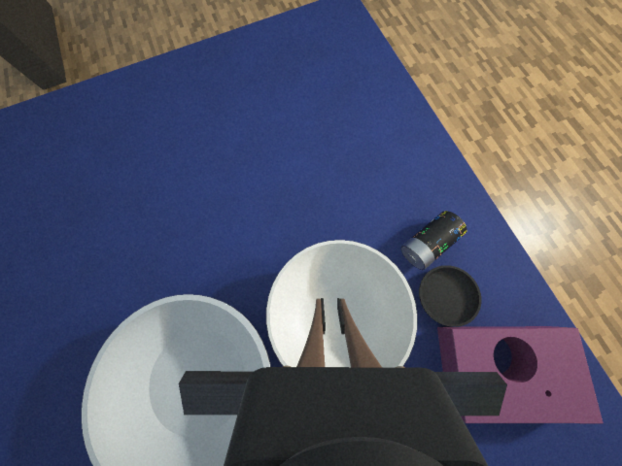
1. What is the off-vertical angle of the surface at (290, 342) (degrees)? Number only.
36
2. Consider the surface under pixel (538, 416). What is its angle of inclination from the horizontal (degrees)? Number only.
0
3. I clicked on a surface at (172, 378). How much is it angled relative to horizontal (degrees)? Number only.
0
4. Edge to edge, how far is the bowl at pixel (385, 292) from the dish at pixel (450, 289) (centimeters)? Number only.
2.8
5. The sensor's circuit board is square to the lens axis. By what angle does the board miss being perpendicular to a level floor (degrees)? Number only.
74
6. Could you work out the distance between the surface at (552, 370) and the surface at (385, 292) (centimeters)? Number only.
15.2
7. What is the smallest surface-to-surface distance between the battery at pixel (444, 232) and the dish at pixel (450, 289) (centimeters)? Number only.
0.6
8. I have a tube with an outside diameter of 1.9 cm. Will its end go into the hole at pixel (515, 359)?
Yes
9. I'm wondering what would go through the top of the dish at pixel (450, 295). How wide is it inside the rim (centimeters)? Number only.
5.7
